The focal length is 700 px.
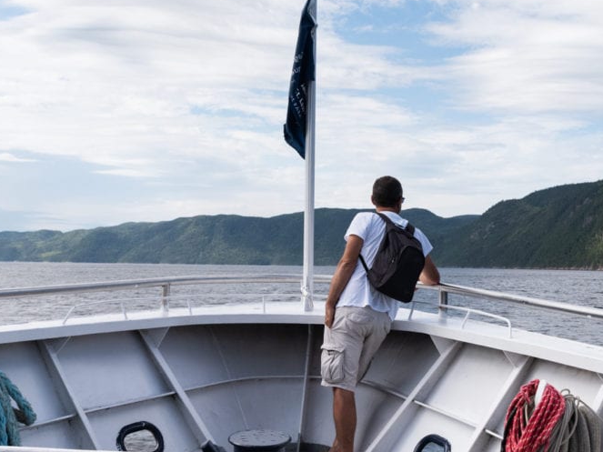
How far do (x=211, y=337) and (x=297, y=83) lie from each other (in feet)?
7.58

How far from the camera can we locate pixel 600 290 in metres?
71.7

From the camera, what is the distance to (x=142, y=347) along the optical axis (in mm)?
5377

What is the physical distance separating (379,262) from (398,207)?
0.46m

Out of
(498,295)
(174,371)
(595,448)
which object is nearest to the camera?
(595,448)

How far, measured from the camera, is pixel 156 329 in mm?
5449

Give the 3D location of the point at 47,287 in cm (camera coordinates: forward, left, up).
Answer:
(480, 172, -42)

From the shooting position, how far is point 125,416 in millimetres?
4936

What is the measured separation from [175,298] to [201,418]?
0.94 m

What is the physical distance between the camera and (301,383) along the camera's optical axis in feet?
19.1

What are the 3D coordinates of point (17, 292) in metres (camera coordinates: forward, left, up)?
(4.66, 1.86, -0.43)

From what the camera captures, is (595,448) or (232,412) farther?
(232,412)

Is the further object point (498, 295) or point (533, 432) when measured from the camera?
point (498, 295)

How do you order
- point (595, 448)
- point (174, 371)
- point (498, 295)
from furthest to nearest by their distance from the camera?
point (174, 371) → point (498, 295) → point (595, 448)

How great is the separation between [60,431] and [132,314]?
1.17m

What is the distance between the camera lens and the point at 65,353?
16.1 ft

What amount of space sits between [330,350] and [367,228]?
2.88 ft

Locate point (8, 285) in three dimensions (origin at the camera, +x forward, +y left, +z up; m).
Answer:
(72.46, 29.86, -6.02)

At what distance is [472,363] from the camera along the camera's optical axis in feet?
15.9

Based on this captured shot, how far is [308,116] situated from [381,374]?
2298mm

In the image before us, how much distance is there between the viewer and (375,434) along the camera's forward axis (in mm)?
5242

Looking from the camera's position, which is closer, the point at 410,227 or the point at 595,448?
the point at 595,448

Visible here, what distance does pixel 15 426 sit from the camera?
4.07 m
